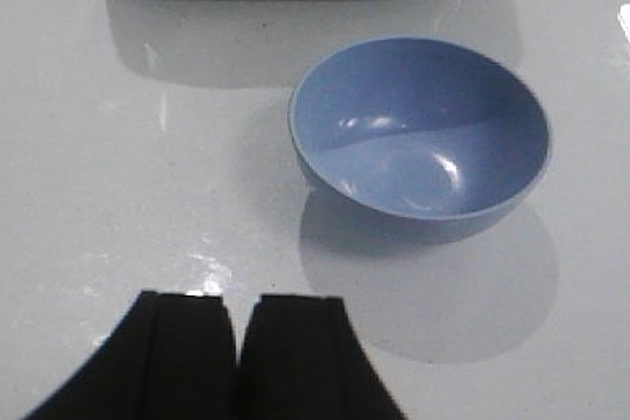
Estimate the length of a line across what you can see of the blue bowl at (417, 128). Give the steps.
Real span ≈ 13.3 cm
Edges: (305, 77), (532, 186)
Apparent span = √((532 − 305)² + (186 − 77)²) = 252 px
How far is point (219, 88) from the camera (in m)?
0.508
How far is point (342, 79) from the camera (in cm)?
45.3
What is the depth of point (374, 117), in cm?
46.9
